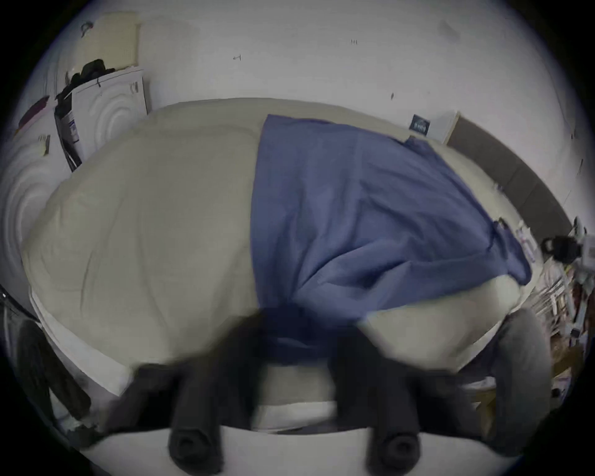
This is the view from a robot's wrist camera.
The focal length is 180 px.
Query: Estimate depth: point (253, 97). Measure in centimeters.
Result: 79.7
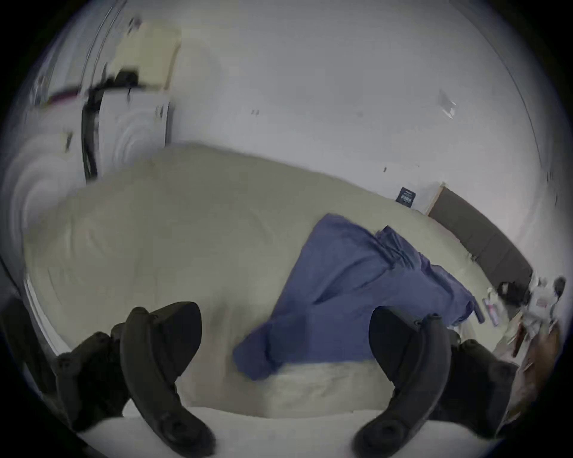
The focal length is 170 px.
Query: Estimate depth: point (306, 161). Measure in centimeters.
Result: 106.3
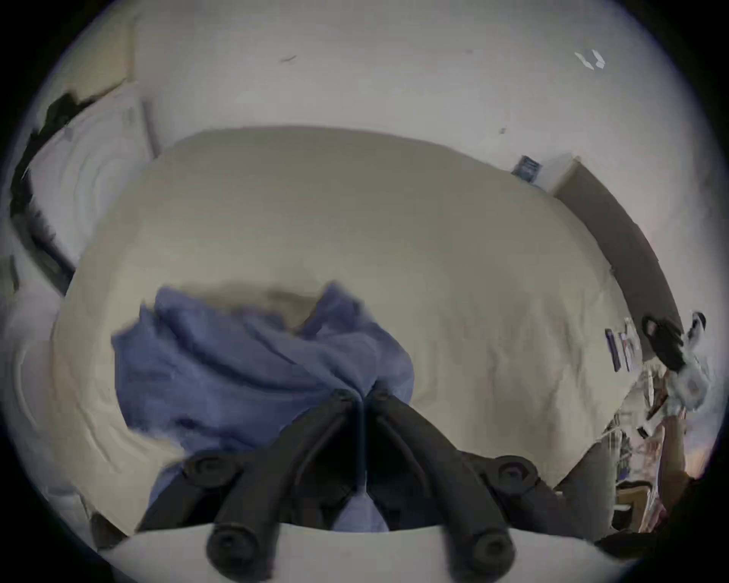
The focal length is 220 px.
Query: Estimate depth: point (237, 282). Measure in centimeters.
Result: 27.7
